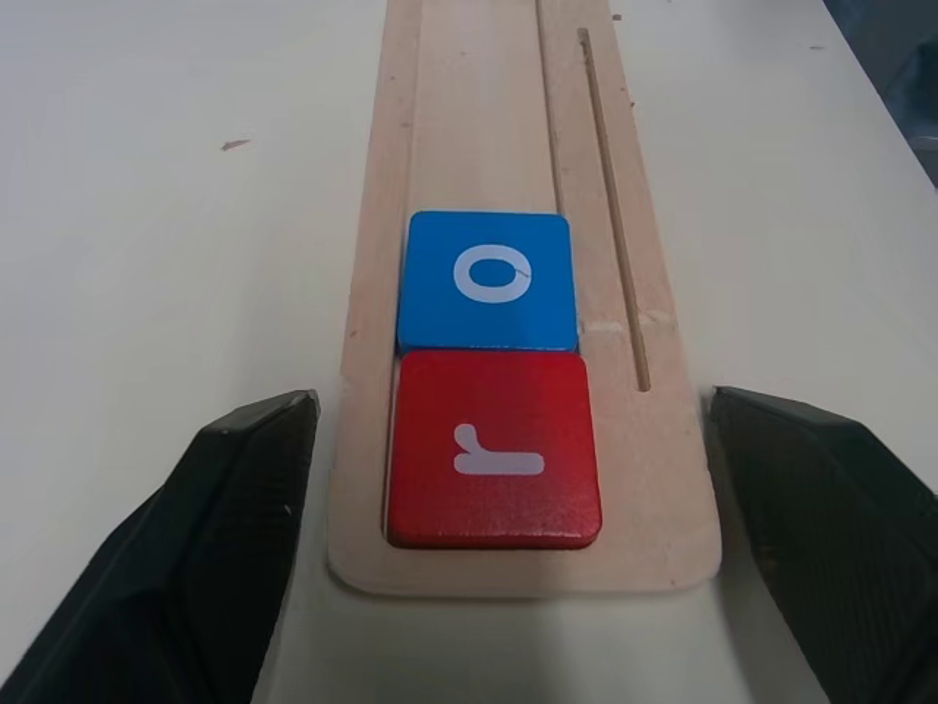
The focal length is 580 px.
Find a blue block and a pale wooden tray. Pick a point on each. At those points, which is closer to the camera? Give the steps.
Blue block: pixel (487, 275), depth ≈ 9.6 cm
Pale wooden tray: pixel (503, 109), depth ≈ 13.0 cm
Comparison: 9.6 < 13.0
Answer: blue block
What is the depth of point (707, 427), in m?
0.10
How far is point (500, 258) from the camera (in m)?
0.10
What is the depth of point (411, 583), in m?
0.08
